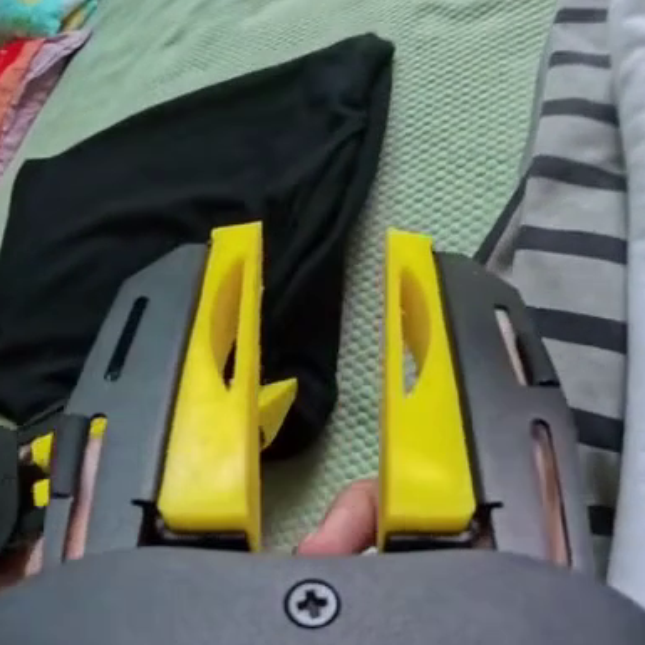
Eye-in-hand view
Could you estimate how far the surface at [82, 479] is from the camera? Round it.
3 inches.
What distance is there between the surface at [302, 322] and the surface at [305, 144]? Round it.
5 inches.
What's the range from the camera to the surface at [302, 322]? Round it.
9 inches.
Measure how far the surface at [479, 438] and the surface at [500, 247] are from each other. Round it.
5 inches.
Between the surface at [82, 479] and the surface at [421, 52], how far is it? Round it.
12 inches.
